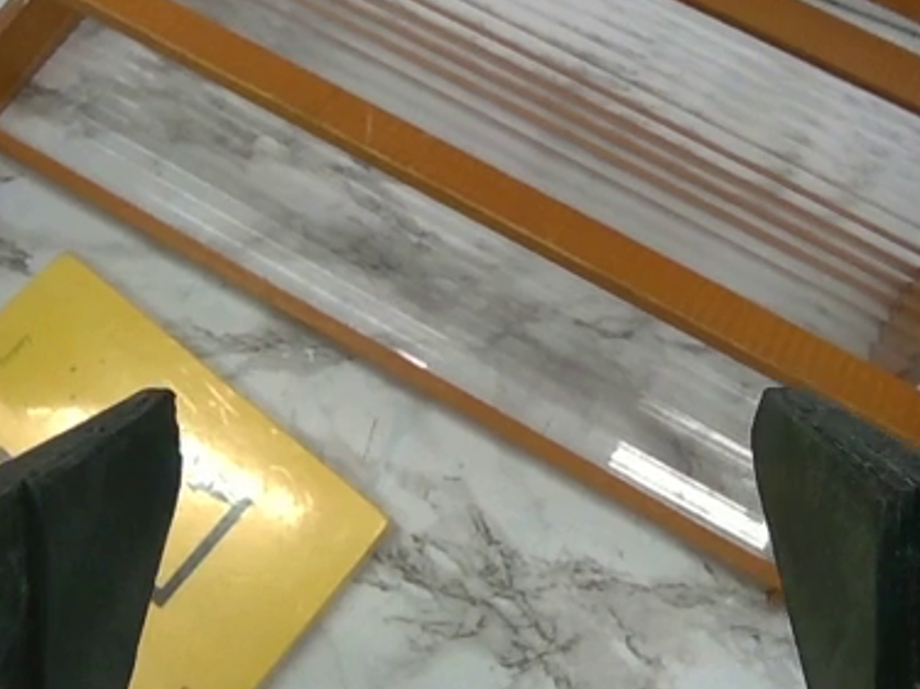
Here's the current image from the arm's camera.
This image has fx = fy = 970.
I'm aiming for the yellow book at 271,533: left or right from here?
left

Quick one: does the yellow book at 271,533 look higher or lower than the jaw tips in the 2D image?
lower

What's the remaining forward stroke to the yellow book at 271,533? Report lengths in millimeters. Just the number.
113

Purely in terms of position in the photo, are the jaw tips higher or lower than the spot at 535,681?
higher

